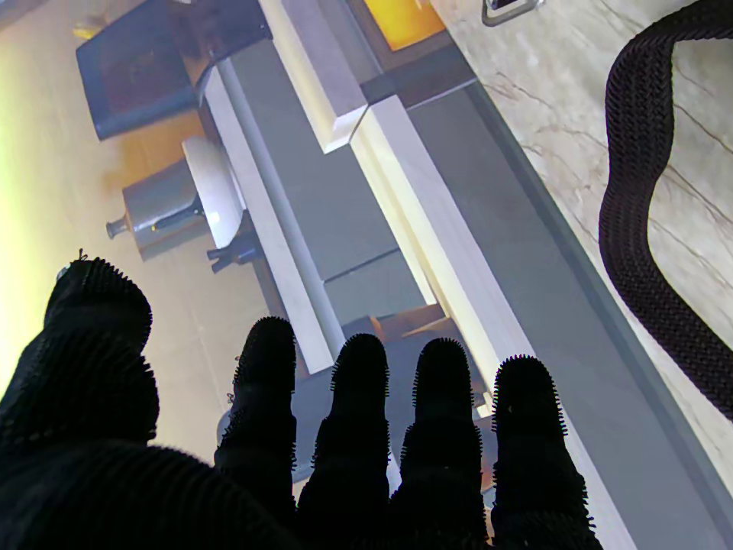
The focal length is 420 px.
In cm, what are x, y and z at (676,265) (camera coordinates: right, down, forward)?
(19.8, -0.6, 28.0)

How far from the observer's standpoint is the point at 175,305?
0.435 m

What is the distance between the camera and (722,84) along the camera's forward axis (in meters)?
0.186

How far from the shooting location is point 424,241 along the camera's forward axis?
0.425 m

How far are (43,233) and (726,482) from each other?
0.731 meters

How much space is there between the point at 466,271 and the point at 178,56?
44.5cm

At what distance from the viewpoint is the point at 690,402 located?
1.146ft

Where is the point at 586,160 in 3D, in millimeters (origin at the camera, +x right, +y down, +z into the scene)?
(166, -86, 331)

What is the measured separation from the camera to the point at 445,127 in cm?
45.9

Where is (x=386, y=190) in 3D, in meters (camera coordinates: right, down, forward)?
(0.020, -0.088, 0.444)

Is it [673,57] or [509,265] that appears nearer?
[673,57]

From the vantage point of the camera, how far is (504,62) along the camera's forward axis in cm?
38.5

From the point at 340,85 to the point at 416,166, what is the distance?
0.134 metres

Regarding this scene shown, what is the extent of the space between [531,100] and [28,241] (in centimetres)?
57.3

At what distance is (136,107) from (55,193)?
147mm

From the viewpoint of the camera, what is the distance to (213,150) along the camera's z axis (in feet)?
1.571

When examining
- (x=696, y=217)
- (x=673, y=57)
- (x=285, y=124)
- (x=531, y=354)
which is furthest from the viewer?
(x=285, y=124)

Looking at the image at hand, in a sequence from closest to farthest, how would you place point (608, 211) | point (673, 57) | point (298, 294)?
point (673, 57) < point (608, 211) < point (298, 294)

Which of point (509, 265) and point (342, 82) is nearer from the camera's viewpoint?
point (509, 265)

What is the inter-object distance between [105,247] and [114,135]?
0.148m

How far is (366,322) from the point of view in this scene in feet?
1.338

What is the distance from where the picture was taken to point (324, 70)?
488 mm

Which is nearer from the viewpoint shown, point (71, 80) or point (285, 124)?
point (285, 124)
